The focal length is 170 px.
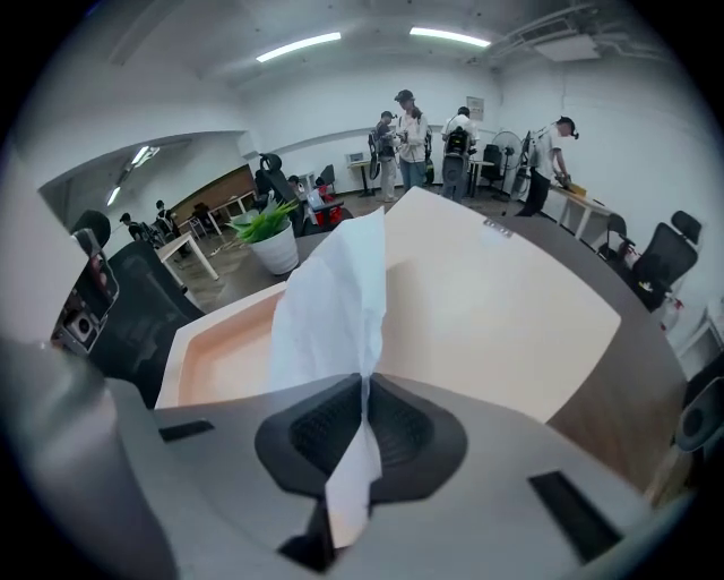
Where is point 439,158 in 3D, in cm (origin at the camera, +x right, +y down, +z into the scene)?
(153.0, -283.6, 290.4)

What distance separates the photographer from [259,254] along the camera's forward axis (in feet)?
1.009

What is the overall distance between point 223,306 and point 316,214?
3.937 feet

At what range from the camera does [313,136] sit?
2.841 metres

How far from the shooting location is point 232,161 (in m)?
2.958

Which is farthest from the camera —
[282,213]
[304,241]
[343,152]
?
[343,152]

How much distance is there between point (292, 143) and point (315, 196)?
10.645 feet

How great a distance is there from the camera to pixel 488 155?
8.554ft

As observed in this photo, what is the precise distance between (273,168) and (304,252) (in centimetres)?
118.0

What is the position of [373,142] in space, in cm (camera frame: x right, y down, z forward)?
(11.2, -244.6, 225.8)

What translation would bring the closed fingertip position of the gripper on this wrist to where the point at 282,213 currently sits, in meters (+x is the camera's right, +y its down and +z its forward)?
(-0.159, -0.207, 0.191)

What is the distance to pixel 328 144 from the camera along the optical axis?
3005mm

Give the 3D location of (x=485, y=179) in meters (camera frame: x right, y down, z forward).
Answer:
(2.785, -2.643, 3.095)

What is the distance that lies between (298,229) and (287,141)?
3.480m

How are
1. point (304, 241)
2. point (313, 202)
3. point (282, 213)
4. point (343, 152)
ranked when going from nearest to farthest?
1. point (282, 213)
2. point (304, 241)
3. point (313, 202)
4. point (343, 152)

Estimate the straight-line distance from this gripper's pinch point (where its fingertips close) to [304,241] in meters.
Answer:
0.446

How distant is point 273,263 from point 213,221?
17.359 ft

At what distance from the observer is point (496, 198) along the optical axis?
2717 millimetres

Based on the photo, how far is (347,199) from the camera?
351.2 centimetres

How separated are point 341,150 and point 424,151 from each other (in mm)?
2439

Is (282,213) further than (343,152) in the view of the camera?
No

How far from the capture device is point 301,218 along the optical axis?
1.300 metres

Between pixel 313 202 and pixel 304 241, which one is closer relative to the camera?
pixel 304 241

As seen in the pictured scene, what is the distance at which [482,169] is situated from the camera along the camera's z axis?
290.7 centimetres
